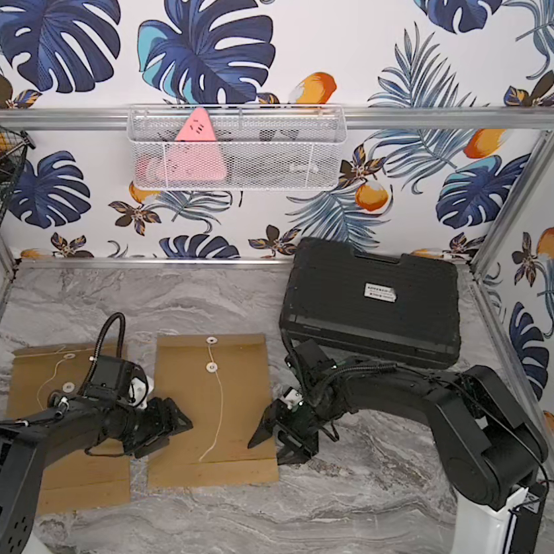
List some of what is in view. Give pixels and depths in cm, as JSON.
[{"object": "black plastic tool case", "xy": [408, 304], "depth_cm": 107.1}]
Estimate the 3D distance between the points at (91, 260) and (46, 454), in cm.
85.9
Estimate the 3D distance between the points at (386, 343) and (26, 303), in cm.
82.1
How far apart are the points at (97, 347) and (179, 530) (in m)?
0.34
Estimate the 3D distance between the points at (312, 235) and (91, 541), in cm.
83.0
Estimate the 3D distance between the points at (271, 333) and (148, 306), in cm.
29.6
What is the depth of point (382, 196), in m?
1.13
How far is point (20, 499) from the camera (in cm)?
46.6
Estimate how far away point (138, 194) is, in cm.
113.7
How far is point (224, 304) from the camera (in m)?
1.17
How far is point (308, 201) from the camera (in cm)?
114.0
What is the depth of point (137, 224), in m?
1.20
